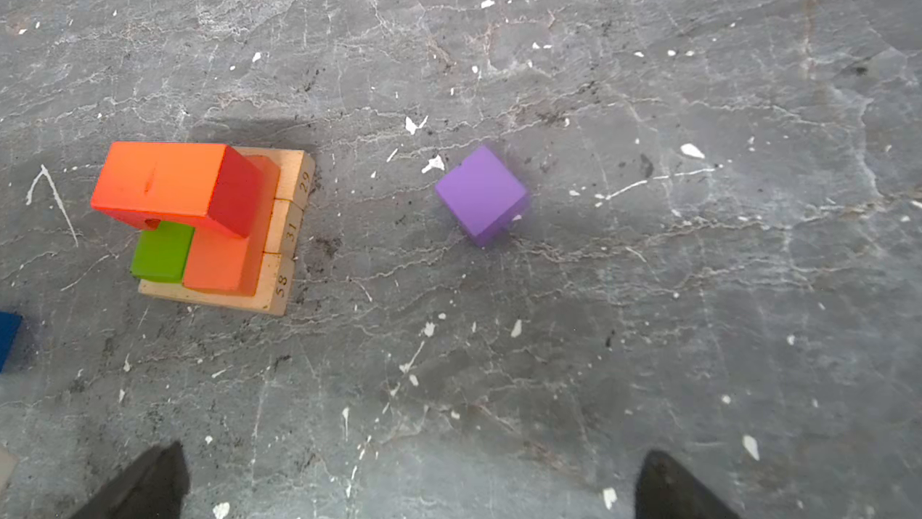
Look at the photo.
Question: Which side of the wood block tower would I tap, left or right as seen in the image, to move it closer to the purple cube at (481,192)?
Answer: left

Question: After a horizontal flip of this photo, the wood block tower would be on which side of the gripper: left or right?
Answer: right

